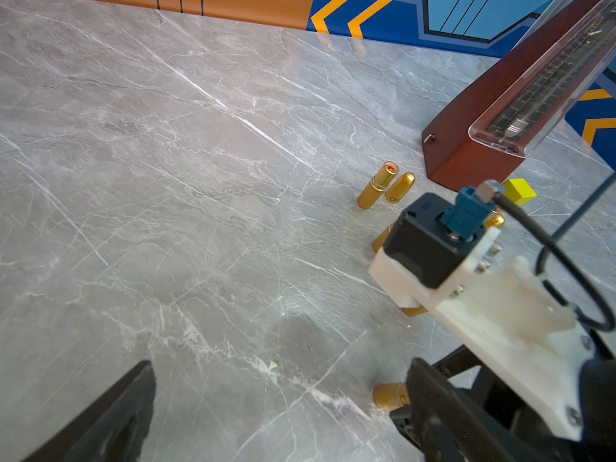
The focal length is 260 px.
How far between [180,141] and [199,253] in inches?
5.24

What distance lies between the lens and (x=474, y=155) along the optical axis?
1.115 feet

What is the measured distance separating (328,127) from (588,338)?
1.024ft

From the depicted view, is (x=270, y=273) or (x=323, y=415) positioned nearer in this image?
(x=323, y=415)

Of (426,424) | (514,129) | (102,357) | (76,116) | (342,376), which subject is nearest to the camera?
(426,424)

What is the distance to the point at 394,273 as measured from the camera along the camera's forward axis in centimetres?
13.8

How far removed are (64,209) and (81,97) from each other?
14.3 cm

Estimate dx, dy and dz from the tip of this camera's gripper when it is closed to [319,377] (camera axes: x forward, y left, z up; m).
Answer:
(0.119, -0.018, -0.063)

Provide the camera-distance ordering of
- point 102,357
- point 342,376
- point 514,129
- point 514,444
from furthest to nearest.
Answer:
point 514,129 > point 342,376 > point 102,357 > point 514,444

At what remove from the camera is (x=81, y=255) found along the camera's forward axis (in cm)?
19.8

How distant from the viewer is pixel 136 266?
20.7 centimetres

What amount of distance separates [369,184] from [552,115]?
0.22m

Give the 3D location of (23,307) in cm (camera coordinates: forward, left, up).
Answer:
(17.0, 20.9, -5.3)

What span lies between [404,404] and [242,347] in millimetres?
123

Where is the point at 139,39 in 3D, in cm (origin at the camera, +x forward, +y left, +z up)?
(34.1, 24.0, 25.4)

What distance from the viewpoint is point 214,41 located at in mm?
390

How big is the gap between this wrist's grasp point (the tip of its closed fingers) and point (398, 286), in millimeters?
74

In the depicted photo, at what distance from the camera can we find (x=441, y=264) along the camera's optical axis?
5.08 inches

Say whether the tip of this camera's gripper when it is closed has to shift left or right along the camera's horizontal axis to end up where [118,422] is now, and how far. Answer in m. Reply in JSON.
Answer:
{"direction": "left", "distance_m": 0.044}

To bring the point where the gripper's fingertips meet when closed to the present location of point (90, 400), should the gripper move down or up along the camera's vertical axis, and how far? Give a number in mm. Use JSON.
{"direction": "down", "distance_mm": 58}

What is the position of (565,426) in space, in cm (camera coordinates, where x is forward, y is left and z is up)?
(10.8, -9.5, -6.8)

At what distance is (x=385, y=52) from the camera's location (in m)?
0.53

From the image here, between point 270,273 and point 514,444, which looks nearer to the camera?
point 514,444

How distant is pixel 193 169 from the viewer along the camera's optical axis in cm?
26.8

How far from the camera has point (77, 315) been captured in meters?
0.18

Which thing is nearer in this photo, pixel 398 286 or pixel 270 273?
pixel 398 286

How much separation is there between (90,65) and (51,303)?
0.921ft
